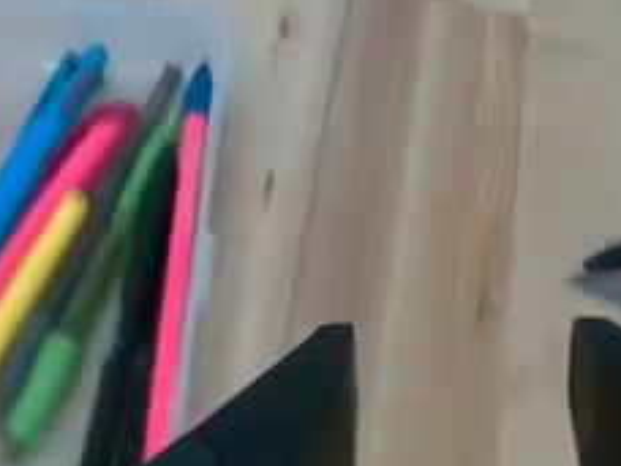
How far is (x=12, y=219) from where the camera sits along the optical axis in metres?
0.311

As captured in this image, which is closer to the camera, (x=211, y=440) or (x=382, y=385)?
(x=211, y=440)

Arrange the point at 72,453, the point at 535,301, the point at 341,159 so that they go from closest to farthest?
the point at 72,453
the point at 535,301
the point at 341,159

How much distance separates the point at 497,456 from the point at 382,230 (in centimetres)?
9.1

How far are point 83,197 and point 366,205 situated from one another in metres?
0.102

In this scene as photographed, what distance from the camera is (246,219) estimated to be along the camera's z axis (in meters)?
0.331

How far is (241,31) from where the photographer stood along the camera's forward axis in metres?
0.370

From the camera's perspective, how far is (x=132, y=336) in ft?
0.963

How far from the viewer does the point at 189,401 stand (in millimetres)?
300

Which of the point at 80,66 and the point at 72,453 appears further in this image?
the point at 80,66

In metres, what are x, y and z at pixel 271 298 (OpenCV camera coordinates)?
(-0.013, 0.023, 0.317)

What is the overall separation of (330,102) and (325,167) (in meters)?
0.031

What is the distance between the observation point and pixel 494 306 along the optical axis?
1.035 ft

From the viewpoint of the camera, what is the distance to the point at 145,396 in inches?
11.38

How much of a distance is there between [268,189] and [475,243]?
80mm

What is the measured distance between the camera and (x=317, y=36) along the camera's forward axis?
1.210ft

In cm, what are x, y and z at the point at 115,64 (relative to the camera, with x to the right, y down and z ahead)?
(-7.5, -6.6, 34.8)

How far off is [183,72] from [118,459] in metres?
0.147

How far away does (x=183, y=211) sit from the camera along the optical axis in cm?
31.0

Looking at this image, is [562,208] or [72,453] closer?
[72,453]

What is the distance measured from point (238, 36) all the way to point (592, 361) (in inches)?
11.66

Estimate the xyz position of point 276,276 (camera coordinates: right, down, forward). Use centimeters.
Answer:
(-1.1, 1.5, 32.1)

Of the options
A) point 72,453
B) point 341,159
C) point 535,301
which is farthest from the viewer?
point 341,159
